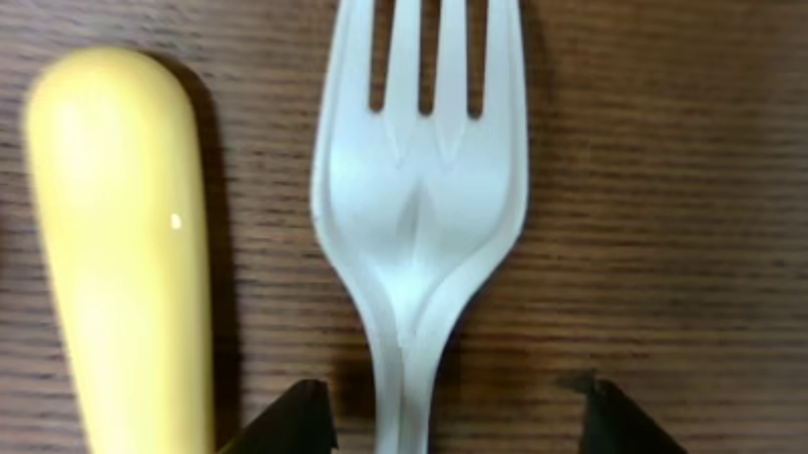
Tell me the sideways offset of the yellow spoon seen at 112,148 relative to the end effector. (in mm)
I'd say 46 mm left.

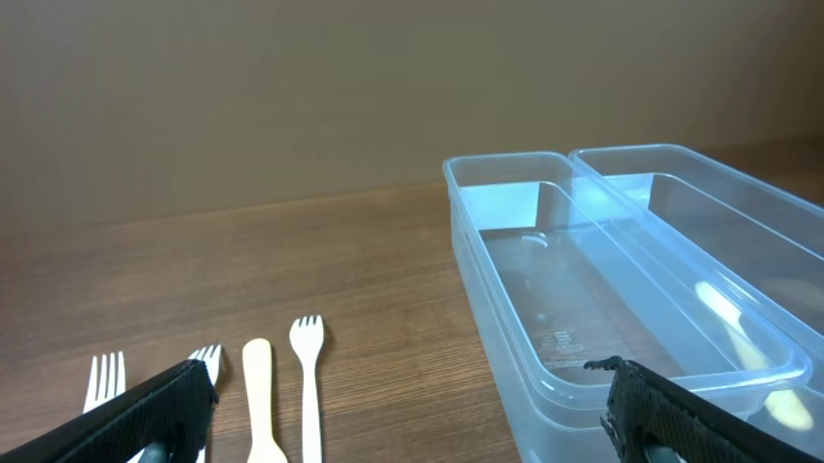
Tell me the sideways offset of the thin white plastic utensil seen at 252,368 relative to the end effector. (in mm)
I'd say 125 mm left.

